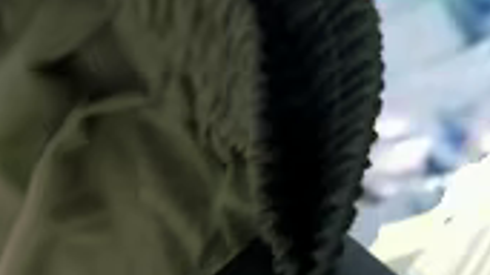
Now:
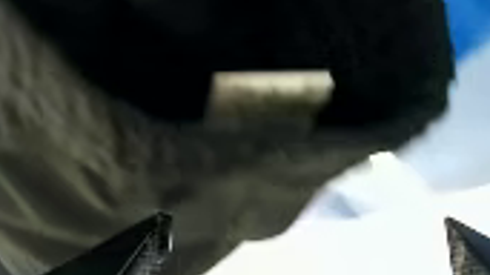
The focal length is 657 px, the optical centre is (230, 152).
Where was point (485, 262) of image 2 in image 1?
on the gripper
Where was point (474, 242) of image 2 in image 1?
on the gripper
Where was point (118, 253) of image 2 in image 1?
on the gripper
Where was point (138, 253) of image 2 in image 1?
on the gripper
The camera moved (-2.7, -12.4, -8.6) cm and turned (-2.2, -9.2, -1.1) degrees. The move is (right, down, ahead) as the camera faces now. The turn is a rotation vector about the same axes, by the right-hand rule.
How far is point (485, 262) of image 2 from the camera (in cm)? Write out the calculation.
Same point in image 1: it moves with the camera, so can't triangulate
Depth by eye ≈ 13.7 cm
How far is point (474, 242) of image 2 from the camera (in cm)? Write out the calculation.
Same point in image 1: it moves with the camera, so can't triangulate
Depth by eye ≈ 14.7 cm
